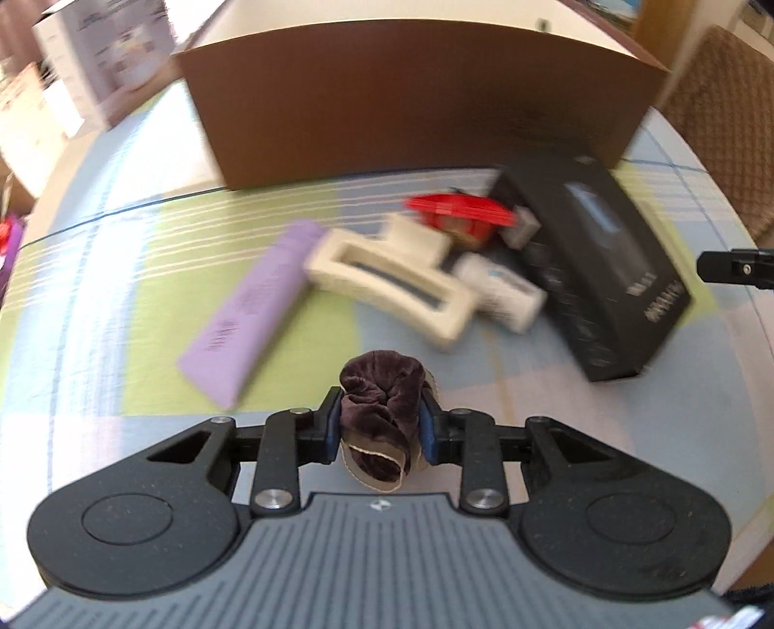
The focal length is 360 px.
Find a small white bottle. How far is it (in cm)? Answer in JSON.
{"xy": [503, 291], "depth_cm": 18.0}
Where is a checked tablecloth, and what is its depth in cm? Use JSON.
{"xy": [121, 291], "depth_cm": 20.9}
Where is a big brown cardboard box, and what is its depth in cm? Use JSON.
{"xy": [411, 97], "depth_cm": 19.4}
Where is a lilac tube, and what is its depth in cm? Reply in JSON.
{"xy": [252, 310], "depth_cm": 18.1}
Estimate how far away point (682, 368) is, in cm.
18.1
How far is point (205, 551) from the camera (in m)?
0.043
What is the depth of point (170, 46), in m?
0.301
